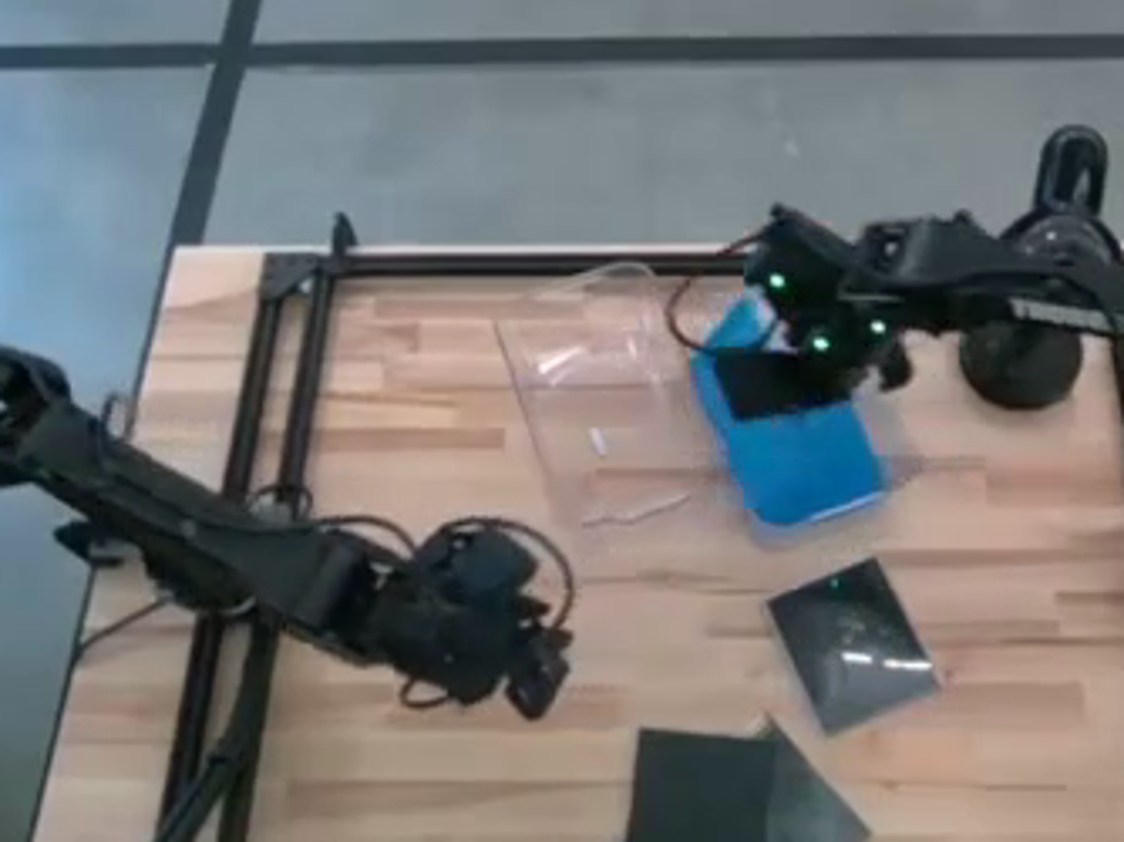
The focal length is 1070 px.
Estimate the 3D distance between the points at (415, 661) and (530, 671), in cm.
11.2
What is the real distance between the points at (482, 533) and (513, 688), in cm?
12.1
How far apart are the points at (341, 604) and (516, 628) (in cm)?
15.4
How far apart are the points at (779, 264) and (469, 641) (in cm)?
34.7
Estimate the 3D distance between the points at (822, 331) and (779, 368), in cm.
5.0
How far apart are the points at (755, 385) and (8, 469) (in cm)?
51.9
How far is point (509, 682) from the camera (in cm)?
82.3
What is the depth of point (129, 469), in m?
0.688
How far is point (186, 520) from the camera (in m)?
0.700
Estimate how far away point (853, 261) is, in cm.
78.8
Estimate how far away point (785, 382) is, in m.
0.895
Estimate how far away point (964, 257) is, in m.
0.740
